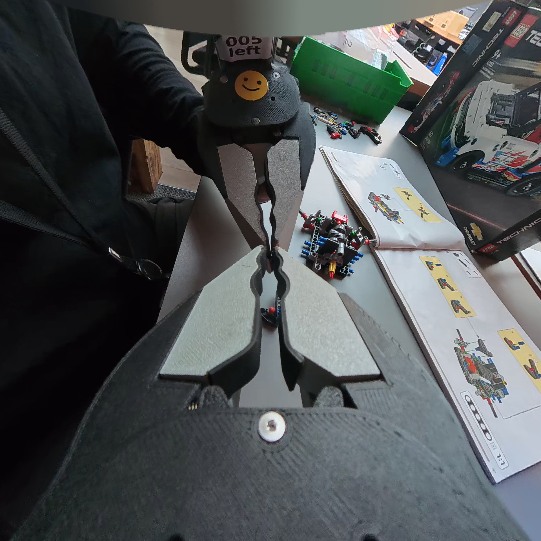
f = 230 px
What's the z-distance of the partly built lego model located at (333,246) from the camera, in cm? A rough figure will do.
about 26 cm
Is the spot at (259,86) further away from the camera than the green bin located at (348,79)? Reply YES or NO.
NO
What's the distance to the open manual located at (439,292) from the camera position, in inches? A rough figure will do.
about 12 in
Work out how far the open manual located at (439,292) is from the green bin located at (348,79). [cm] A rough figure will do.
about 56 cm
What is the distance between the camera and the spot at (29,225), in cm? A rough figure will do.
about 15 cm
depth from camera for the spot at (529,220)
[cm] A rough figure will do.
about 34 cm
